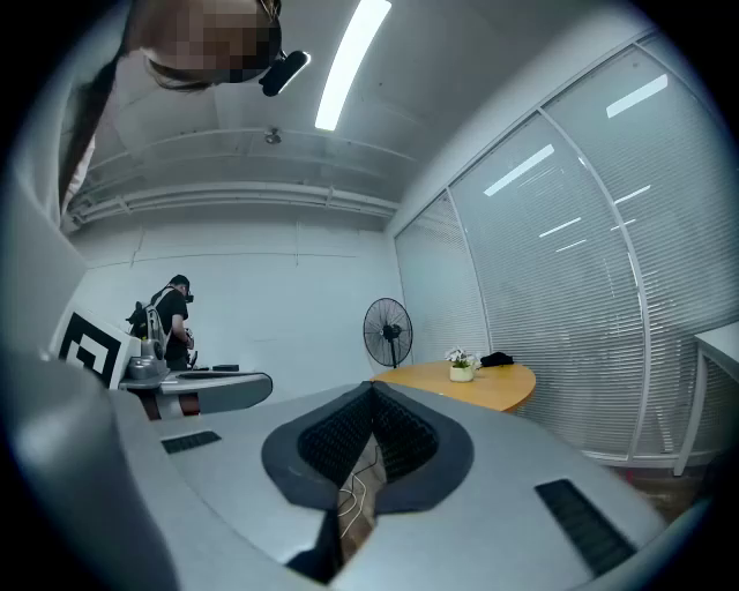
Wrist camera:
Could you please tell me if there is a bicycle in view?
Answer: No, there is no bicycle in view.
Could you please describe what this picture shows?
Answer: A fisheye view from a gripper shows a bright white room with a person wearing a headset and backpack-like gear, a black standing fan, a wooden table with a potted plant, and glass partitions with blinds.
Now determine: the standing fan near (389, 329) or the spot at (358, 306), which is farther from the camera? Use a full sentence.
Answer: Depth comparison of the standing fan near (389, 329) and the spot at (358, 306): the farther is the spot at (358, 306).
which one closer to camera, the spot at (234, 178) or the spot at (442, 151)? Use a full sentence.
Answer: In the comparison between the spot at (234, 178) and the spot at (442, 151), the closer to the camera is the spot at (442, 151).
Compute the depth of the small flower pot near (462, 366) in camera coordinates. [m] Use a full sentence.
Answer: The distance from the camera to the small flower pot near (462, 366) is 0.84 m.
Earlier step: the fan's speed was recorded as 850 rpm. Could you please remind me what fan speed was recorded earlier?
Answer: 850 rpm
